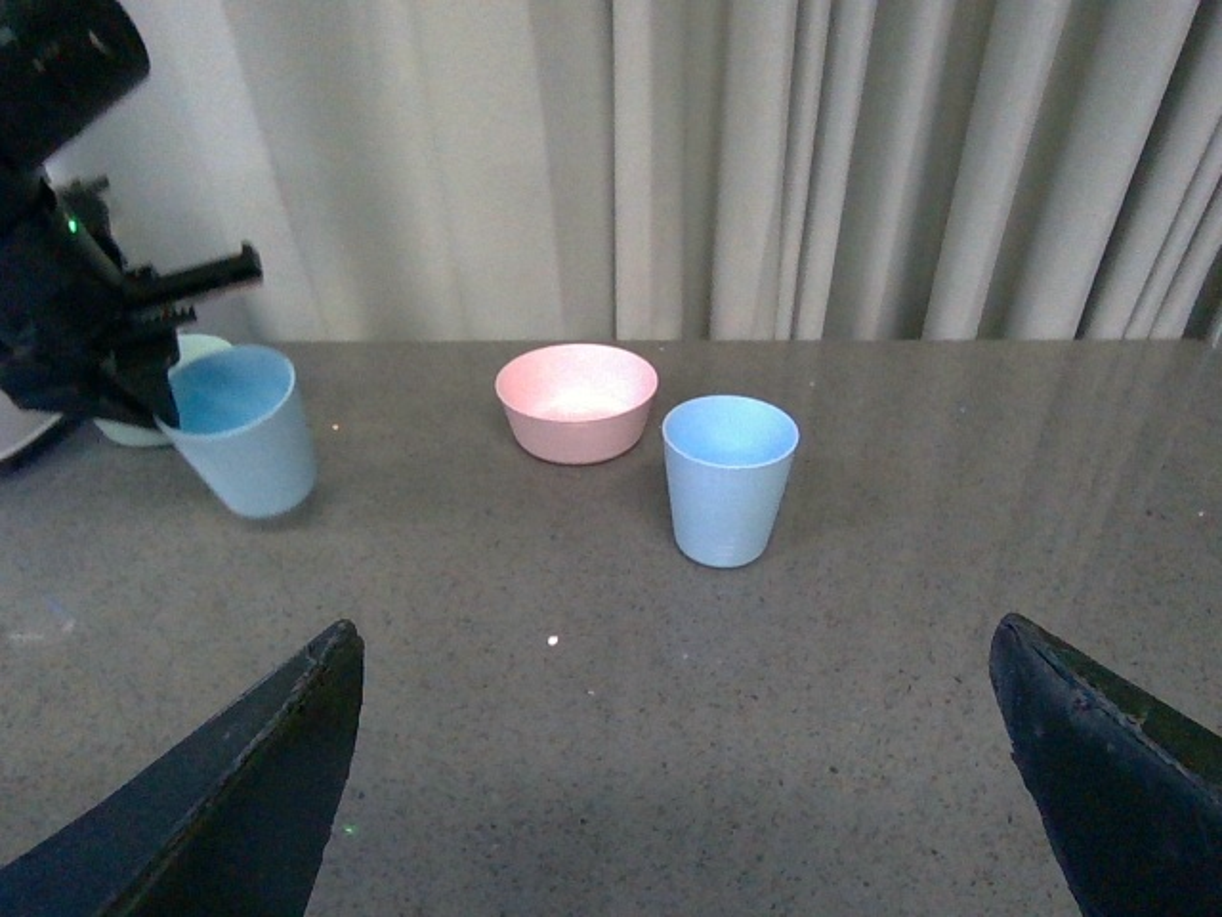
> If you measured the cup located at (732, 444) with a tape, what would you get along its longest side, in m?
~0.10 metres
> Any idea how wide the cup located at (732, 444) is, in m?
~0.07 metres
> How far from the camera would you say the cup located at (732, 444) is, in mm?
~478 millimetres
